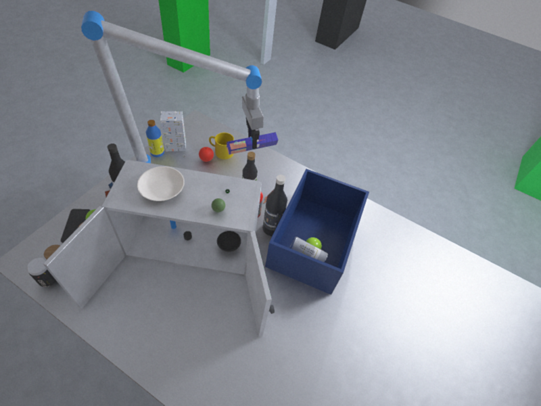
The depth of the can at <308, 250> is 130 centimetres.
Seen from the camera, of the jar at <40, 273> and the box at <248, 143> the further one is the box.
The direct distance between the jar at <40, 273> and the mug at <220, 148> works out to 82 centimetres.
